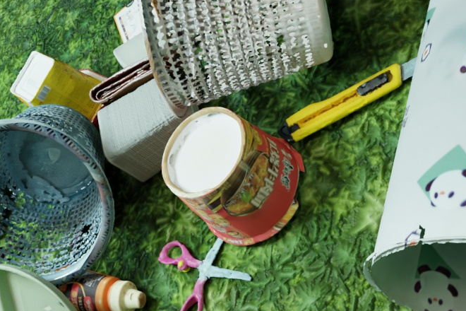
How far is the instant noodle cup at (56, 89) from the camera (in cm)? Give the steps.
Edge pixels: (17, 75), (100, 106)
True size ≈ 13.8 cm
Size in pixels = sqrt((100 - 17)^2 + (106 - 75)^2) = 89 px
Focal length ≈ 650 px
Depth = focal length * true size / size in pixels = 650 * 13.8 / 89 = 100.8 cm
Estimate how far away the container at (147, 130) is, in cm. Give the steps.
Edge pixels: (155, 80), (107, 159)
True size ≈ 12.4 cm
Size in pixels = sqrt((155 - 107)^2 + (159 - 80)^2) = 92 px
Depth = focal length * true size / size in pixels = 650 * 12.4 / 92 = 87.6 cm
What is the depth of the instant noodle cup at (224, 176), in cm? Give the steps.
Edge pixels: (184, 121), (286, 223)
True size ≈ 16.3 cm
Size in pixels = sqrt((286 - 184)^2 + (223 - 121)^2) = 144 px
Depth = focal length * true size / size in pixels = 650 * 16.3 / 144 = 73.6 cm
